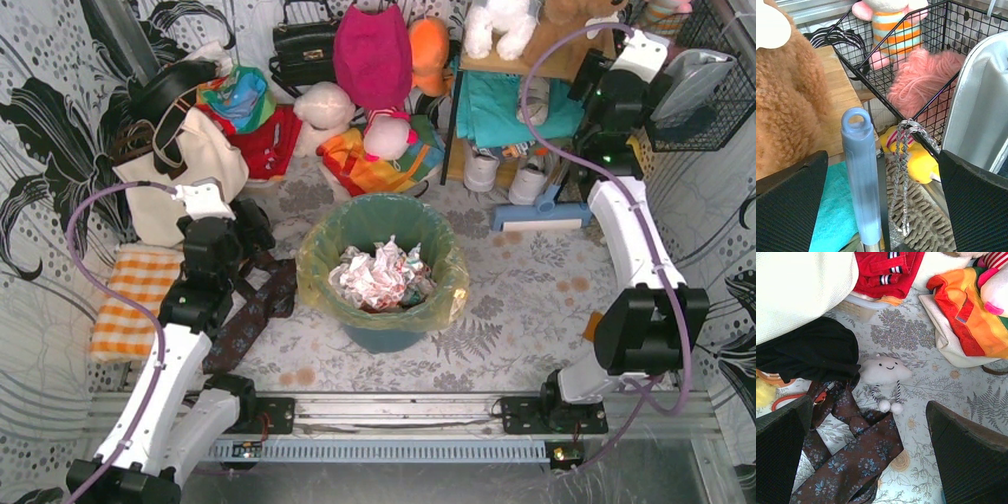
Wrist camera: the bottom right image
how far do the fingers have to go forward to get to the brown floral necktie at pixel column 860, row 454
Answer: 22 mm
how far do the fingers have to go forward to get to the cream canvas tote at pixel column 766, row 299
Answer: 174 mm
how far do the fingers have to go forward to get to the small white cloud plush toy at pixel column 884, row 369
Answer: 155 mm
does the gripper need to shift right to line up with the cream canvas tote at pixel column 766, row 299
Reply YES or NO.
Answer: NO
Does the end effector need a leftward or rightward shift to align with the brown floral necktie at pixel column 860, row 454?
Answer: left
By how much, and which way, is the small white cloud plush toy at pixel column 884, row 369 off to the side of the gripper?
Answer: right: 22 mm
